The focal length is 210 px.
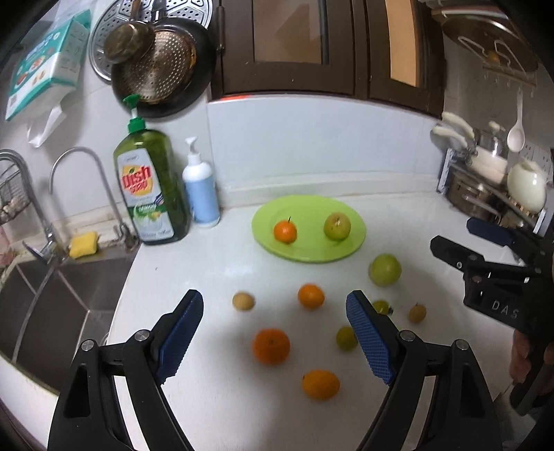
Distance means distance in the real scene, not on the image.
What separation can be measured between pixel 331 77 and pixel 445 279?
522 mm

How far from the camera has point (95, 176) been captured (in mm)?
375

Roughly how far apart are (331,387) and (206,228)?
369 millimetres

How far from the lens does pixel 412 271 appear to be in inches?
12.25

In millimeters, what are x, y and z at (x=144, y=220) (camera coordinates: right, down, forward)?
(-243, -28, 344)

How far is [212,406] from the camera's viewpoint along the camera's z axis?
165mm

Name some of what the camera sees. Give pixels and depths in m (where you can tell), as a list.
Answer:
- green plate (266,215): 0.433 m
- yellow-green apple (337,226): 0.353 m
- white pump bottle (201,187): 0.372 m
- green apple (384,269): 0.270 m
- sink (41,298)
- dish soap bottle (150,187): 0.315 m

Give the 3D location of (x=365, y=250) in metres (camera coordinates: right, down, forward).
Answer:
(0.166, 0.027, 0.361)

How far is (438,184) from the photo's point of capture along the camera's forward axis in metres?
0.560

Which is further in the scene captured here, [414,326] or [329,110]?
[329,110]

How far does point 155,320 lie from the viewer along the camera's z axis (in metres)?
0.251

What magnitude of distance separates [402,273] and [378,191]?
0.312 m

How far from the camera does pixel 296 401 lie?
0.565 ft

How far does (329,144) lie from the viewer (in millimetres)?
460

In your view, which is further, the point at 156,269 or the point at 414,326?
the point at 156,269

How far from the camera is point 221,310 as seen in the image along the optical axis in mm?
271

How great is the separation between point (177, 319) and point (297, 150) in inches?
17.79
